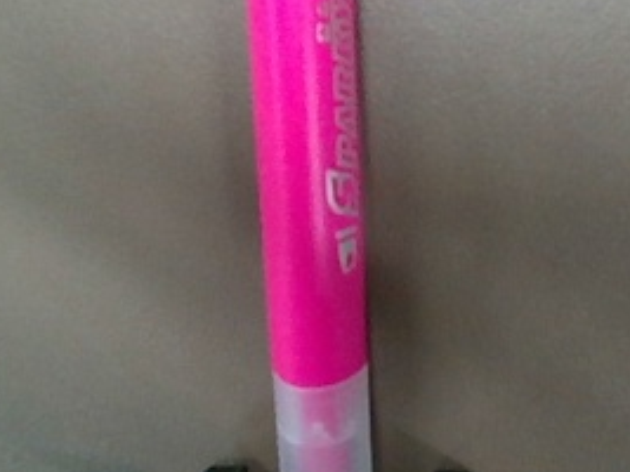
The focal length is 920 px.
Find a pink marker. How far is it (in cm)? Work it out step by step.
Position in the image: (303, 74)
Opposite edges: (256, 142), (364, 135)
Size in the image = √((364 − 256)² + (142 − 135)²) = 108 px
Physical size ≈ 1.5 cm
Distance from the camera = focal length × physical size ÷ size in the image = 920 × 1.5 ÷ 108 = 12.8 cm
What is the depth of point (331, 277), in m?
0.13
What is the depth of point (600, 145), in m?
0.14
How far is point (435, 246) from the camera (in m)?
0.14
